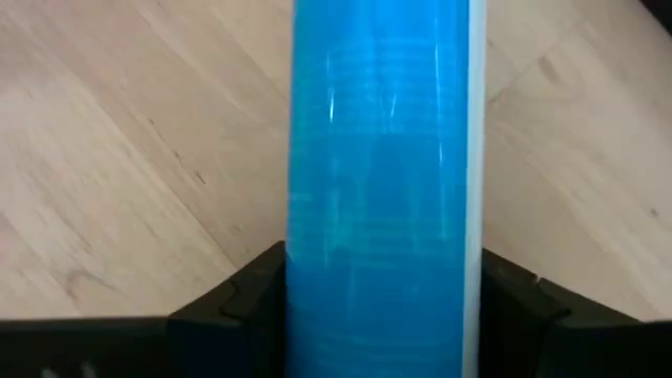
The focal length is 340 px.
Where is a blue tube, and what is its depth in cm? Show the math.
Pixel: (384, 179)
Endpoints: (289, 186), (482, 191)
Size in the image = √((482 - 289)² + (191 - 186)²) = 193 px
Real size ≈ 4.3 cm
Depth = focal length · real size / size in the image = 340 · 4.3 / 193 = 7.6 cm
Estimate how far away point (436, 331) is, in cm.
6.9
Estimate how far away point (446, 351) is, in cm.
7.0
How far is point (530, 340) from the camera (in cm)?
6.2
